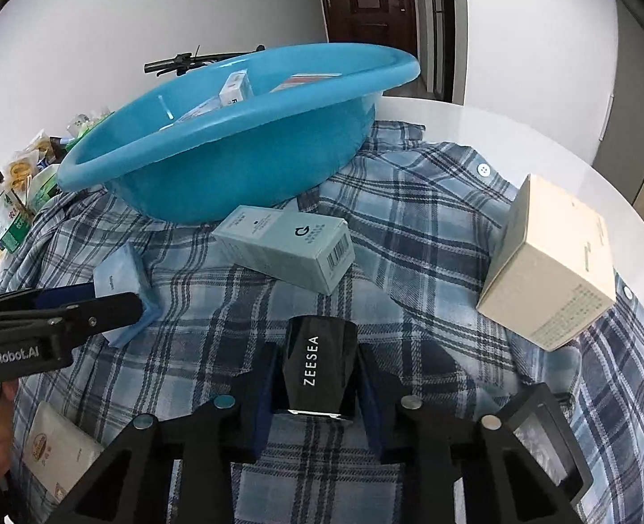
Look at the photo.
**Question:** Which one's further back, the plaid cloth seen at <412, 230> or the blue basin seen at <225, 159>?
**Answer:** The plaid cloth, it's more distant.

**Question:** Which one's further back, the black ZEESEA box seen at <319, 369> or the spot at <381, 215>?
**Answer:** The spot at <381, 215>, it's more distant.

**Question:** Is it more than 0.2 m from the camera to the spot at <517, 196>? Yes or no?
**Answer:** No.

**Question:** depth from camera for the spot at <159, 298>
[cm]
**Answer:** Estimated at 16.3 cm.

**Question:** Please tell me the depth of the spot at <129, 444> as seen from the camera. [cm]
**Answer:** 4.7 cm from the camera.

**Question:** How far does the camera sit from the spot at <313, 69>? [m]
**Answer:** Looks like 0.290 m.

